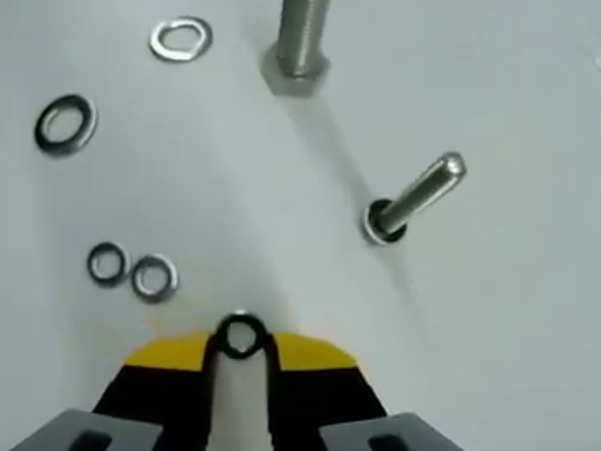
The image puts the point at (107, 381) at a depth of 114 mm.
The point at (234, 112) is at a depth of 155 mm.
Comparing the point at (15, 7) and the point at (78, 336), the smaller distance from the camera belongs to the point at (78, 336).
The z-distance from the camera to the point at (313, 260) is 142 mm.
